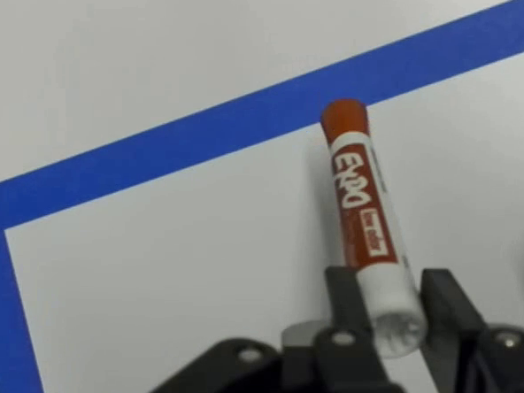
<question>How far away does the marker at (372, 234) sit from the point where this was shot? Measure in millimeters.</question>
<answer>~188 millimeters</answer>
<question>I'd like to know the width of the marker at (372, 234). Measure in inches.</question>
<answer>~0.6 inches</answer>
